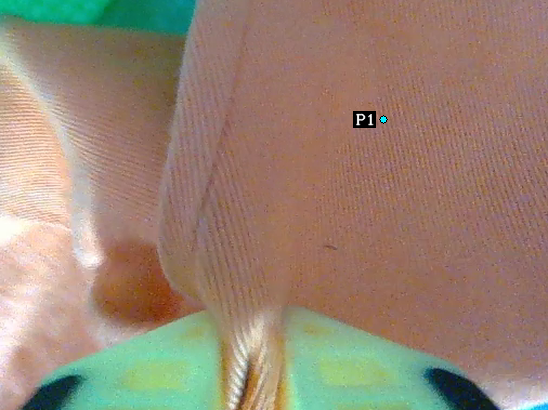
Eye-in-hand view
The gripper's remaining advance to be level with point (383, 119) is 6 cm.
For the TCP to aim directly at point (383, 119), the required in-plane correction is 4 cm to the right and 3 cm up.
